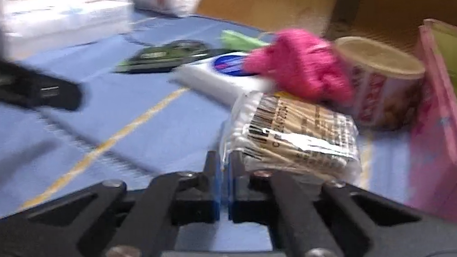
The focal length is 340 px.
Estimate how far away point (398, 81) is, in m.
0.235
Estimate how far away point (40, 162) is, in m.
0.175
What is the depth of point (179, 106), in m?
0.253
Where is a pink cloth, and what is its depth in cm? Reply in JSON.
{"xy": [304, 65], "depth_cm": 25.2}
